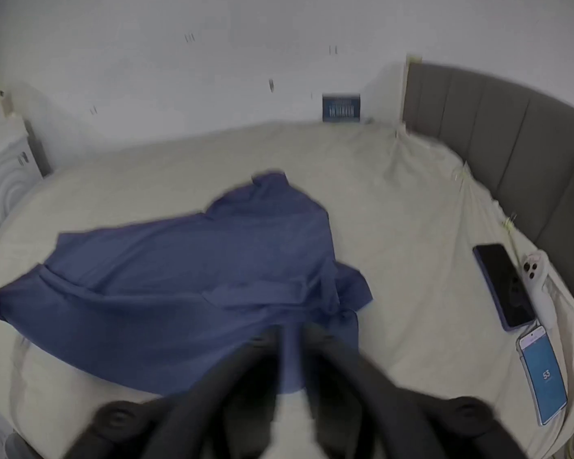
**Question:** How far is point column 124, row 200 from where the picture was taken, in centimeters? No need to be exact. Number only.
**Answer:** 53

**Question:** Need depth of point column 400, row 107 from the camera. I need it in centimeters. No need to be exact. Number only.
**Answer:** 92

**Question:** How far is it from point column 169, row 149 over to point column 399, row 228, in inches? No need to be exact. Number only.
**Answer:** 34

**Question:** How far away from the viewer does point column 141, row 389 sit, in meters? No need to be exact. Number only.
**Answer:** 0.21

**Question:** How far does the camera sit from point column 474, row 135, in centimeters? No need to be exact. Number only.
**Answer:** 44

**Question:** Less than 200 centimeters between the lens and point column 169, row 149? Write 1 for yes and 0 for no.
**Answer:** 1

